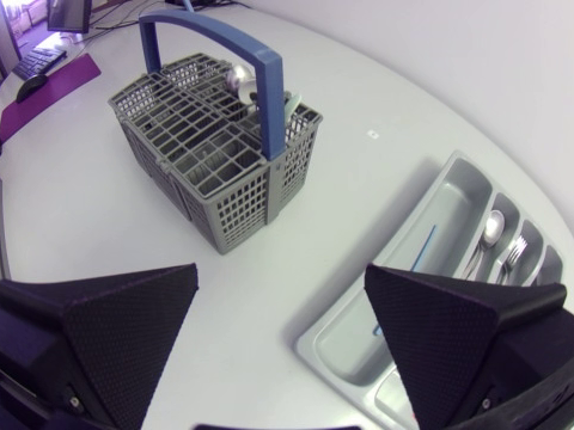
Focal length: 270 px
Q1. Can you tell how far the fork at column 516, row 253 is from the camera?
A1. 30.6 cm

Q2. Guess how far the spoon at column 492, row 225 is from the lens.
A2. 31.8 cm

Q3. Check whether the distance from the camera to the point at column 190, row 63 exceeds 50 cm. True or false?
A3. false

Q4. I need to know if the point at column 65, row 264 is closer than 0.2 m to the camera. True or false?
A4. false

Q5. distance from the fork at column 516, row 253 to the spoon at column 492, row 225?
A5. 6.9 cm

